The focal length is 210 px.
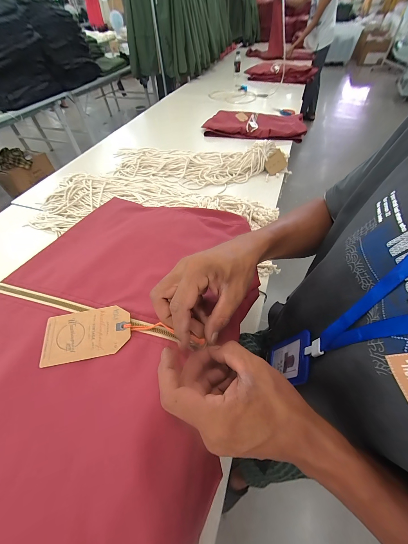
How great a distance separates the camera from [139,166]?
1119 millimetres

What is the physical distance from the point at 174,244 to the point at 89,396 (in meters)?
0.233

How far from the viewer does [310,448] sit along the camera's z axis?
0.529 feet

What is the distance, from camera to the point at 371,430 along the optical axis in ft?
0.625

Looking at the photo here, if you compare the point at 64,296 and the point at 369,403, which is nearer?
the point at 369,403

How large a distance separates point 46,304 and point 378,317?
0.370 m

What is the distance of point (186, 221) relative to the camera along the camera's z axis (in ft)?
1.328

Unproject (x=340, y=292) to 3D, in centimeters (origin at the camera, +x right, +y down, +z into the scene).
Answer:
(14.6, 2.3, 23.0)

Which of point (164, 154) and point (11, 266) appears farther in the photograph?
point (164, 154)

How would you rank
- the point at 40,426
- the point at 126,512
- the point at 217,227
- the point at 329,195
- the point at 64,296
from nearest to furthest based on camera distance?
the point at 126,512 < the point at 40,426 < the point at 64,296 < the point at 329,195 < the point at 217,227

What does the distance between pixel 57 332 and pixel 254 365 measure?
0.231 m

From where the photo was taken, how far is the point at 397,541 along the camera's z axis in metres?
0.154

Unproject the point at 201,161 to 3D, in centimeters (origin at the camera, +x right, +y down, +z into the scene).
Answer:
(-1.5, -56.9, 109.6)

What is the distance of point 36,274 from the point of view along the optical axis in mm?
320

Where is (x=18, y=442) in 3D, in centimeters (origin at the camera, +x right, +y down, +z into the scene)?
(-17.5, 16.1, 20.2)

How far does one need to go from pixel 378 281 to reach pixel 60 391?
0.328 metres

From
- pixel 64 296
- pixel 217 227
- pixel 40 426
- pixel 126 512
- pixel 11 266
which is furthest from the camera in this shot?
pixel 11 266

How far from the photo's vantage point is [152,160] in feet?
3.707

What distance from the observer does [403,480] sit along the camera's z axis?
0.165 metres

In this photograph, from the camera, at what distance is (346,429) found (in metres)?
0.223

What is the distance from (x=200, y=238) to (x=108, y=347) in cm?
22.2

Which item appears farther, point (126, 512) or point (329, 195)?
point (329, 195)

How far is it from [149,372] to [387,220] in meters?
0.272
